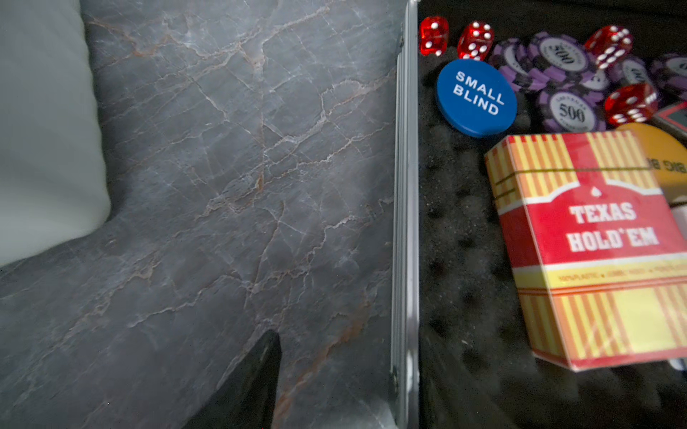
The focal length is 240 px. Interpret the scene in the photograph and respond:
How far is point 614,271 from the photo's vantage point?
0.307 ft

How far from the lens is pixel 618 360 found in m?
0.085

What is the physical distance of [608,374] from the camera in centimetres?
10.1

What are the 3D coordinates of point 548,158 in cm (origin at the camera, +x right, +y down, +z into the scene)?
(9.0, -2.1, 10.7)

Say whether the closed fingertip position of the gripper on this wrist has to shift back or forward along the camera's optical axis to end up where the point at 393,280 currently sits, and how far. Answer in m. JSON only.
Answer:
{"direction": "forward", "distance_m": 0.024}

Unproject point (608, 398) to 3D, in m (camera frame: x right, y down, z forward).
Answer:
(0.108, 0.073, 0.098)

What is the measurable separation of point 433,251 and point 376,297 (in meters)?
0.036

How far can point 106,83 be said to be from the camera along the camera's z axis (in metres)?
0.148

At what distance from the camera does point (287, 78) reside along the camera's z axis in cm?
15.7

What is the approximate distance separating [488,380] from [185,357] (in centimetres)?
13.3

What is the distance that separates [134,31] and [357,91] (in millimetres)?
155

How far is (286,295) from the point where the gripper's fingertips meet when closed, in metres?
0.040

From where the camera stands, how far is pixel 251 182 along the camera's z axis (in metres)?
0.136

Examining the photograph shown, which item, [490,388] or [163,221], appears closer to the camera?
[490,388]

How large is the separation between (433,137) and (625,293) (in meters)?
0.097

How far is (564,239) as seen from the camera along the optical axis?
0.318ft

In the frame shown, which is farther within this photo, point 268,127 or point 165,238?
point 268,127

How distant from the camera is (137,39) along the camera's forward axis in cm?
15.9

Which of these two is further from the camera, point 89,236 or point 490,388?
point 89,236

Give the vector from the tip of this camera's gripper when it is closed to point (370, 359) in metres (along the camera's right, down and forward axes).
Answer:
(0.011, 0.016, 0.018)

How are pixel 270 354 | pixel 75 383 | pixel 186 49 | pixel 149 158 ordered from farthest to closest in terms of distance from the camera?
pixel 186 49 → pixel 149 158 → pixel 75 383 → pixel 270 354

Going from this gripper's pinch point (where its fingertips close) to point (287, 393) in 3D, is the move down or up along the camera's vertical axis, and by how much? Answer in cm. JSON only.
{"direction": "down", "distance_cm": 2.8}

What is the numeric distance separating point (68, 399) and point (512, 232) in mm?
206

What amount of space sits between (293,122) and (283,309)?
0.101 m

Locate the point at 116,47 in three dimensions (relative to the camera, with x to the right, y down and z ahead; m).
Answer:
(-0.150, -0.098, 0.156)

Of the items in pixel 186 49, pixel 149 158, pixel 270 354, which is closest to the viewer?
pixel 270 354

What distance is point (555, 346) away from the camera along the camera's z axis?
91 mm
